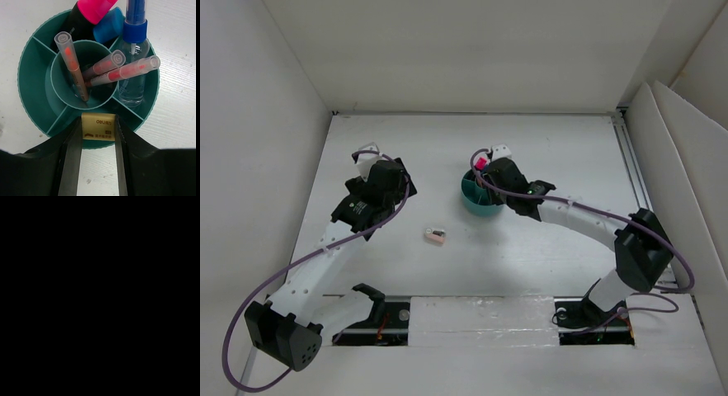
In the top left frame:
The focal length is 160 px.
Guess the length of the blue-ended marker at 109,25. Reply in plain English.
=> At its longest, the blue-ended marker at 109,25 measures roughly 35 millimeters.
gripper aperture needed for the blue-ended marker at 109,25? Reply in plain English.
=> A grasp on the blue-ended marker at 109,25 requires a jaw opening of about 22 millimeters.
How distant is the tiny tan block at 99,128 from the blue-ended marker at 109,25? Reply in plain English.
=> A string stretched from the blue-ended marker at 109,25 to the tiny tan block at 99,128 would measure 100 millimeters.
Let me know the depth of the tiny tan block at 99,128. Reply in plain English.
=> From where the picture was taken, the tiny tan block at 99,128 is about 144 millimeters away.
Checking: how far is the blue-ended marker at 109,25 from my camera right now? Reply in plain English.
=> The blue-ended marker at 109,25 is at a depth of 159 millimeters.
